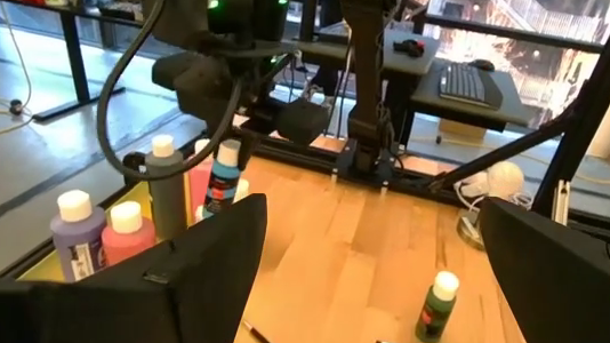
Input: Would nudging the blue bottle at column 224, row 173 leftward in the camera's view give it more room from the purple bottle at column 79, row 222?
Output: No.
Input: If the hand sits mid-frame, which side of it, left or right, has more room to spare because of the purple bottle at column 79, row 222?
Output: Right.
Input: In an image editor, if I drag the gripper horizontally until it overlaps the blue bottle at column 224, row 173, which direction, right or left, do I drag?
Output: Left.
